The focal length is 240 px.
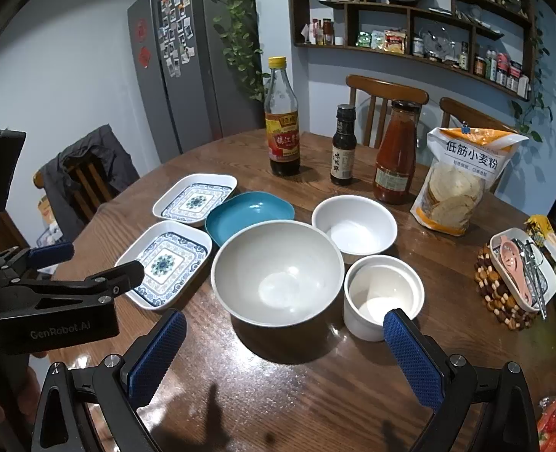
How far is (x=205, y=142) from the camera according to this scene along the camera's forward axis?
1346 millimetres

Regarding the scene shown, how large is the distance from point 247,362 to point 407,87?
3.981ft

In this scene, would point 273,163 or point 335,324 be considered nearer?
point 335,324

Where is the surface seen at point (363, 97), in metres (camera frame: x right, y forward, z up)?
(0.489, 1.155, 0.755)

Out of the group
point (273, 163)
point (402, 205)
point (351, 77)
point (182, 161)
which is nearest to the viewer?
point (402, 205)

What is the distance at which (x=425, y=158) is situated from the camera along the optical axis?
116.7cm

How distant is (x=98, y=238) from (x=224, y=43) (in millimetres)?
1212

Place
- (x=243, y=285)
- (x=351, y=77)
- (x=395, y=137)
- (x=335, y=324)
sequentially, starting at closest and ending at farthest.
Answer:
(x=335, y=324), (x=243, y=285), (x=395, y=137), (x=351, y=77)

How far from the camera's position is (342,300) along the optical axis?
0.267 meters

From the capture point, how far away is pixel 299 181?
18.49 inches

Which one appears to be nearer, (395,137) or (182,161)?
(395,137)

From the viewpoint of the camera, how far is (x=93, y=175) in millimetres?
822

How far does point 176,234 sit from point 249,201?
0.140 m

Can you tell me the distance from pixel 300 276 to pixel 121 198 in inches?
19.85

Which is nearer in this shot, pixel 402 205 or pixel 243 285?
pixel 243 285

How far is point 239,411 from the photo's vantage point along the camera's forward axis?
0.179 metres

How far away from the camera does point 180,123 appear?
1367mm

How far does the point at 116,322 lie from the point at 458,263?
1.347 feet

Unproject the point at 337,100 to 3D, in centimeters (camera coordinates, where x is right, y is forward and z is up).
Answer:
(36.7, 130.9, 80.2)

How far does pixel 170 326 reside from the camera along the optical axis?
0.305 feet

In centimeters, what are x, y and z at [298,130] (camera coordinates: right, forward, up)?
(3.8, 43.0, 18.6)

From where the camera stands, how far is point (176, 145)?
1.554 metres

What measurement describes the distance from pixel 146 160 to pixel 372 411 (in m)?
2.201
